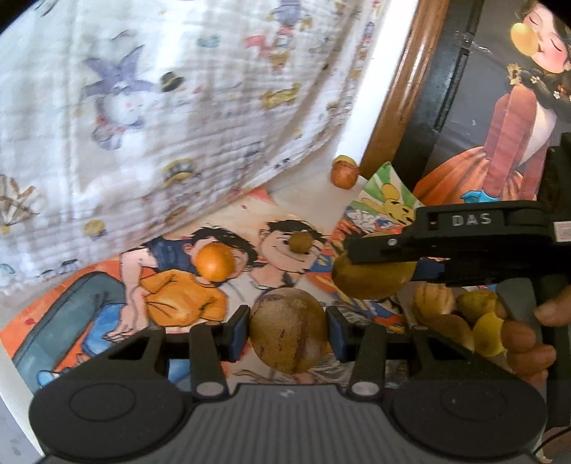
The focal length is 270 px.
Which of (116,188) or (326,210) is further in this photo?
(326,210)

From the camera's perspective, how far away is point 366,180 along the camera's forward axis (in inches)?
25.46

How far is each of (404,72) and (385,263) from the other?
0.579 meters

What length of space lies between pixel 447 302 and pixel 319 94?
0.339 metres

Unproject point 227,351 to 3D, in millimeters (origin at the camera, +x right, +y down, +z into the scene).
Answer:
(-23, 40, 96)

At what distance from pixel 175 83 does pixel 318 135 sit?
300 mm

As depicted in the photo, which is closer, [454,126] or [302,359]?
[302,359]

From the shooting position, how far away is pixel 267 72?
0.210 metres

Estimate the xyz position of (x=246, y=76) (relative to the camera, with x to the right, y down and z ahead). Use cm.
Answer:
(-3.5, -14.7, 19.2)

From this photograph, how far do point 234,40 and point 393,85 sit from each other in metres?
0.529

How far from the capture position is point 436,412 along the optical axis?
0.045 meters

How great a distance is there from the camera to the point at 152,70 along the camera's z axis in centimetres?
12.1

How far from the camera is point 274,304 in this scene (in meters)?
0.130

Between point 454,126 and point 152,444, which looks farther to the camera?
point 454,126

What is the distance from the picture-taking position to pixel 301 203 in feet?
1.447

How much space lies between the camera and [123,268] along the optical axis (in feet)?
0.661

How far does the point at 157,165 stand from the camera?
16.7 centimetres

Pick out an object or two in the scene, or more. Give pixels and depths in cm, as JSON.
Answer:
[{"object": "brown mottled fruit", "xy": [287, 332], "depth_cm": 12.2}]
